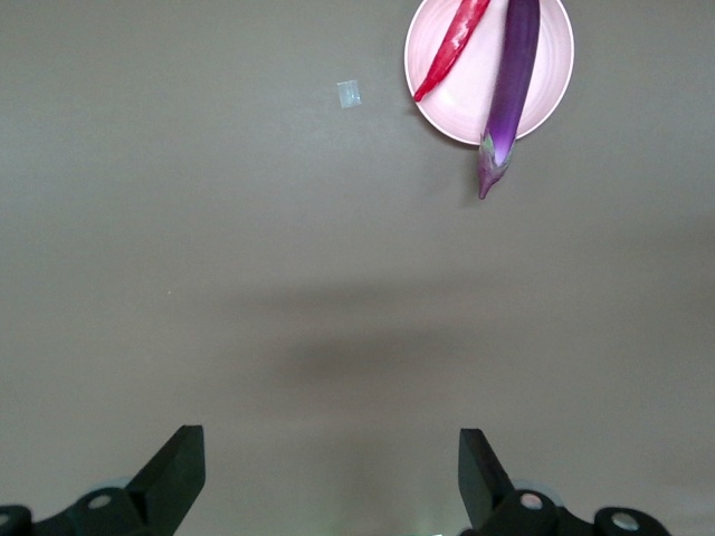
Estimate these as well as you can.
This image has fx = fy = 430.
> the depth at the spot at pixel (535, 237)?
56cm
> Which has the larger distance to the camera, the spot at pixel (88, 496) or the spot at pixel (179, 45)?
the spot at pixel (179, 45)
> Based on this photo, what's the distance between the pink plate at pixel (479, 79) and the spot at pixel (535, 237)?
21cm
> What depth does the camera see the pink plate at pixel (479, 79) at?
53cm
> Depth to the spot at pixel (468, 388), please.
60cm
